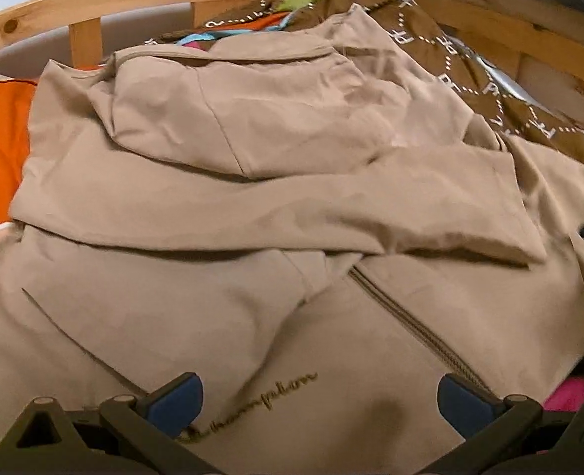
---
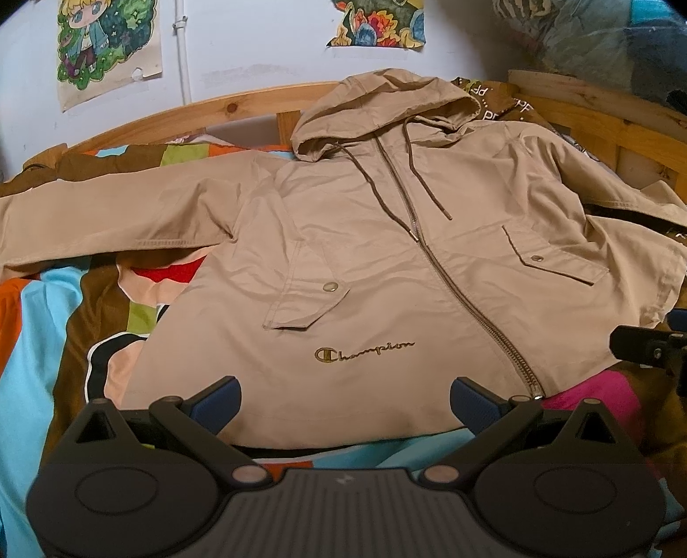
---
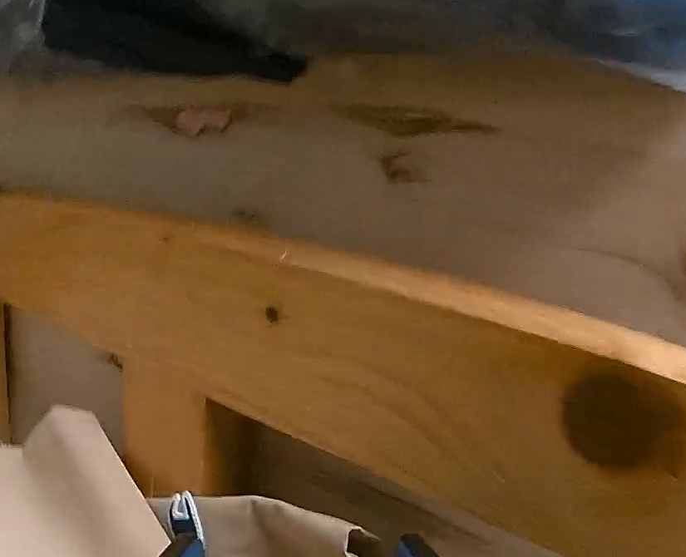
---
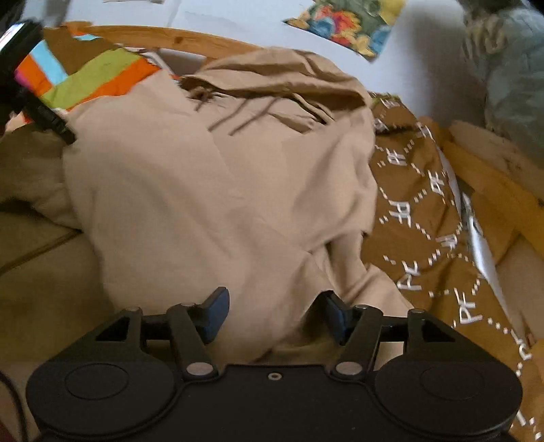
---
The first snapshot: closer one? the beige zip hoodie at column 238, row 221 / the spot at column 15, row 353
The spot at column 15, row 353.

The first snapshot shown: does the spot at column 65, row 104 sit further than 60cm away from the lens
Nope.

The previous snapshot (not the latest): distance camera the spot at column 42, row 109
Approx. 33.7cm.

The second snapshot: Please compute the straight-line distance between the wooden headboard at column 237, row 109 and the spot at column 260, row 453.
Approx. 60.0cm.

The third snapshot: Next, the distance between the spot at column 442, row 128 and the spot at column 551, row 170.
Approx. 4.3cm.

